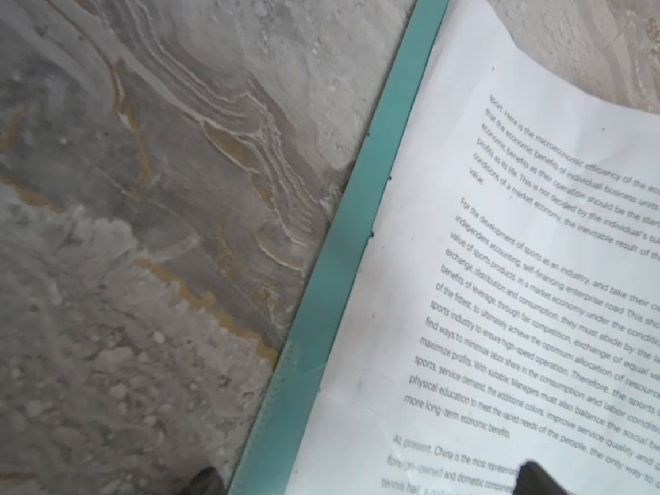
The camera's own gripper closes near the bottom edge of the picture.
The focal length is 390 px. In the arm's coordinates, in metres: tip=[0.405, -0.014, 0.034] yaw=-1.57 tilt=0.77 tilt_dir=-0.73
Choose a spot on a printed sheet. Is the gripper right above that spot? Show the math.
Printed sheet: pixel (605, 328)
Where the gripper would land: (321, 457)
Gap right in the image ≈ 0.138 m
Gap up in the image ≈ 0.030 m
Image right, in the arm's axes = (cos(yaw), sin(yaw)) = (cos(-1.57), sin(-1.57)) = (0.001, -1.000)
Image up, in the arm's axes = (-sin(yaw), cos(yaw)) = (1.000, 0.001)
Move = gap right × image right + gap up × image up = 0.138 × (0.001, -1.000) + 0.030 × (1.000, 0.001) = (0.030, -0.138) m
Goal = tip + move = (0.405, -0.014) + (0.030, -0.138) = (0.435, -0.152) m
Length of the move = √(0.030² + (-0.138)²) = 0.141 m
Lined up (within 0.02 m)? 0.141 ≥ 0.02, so no
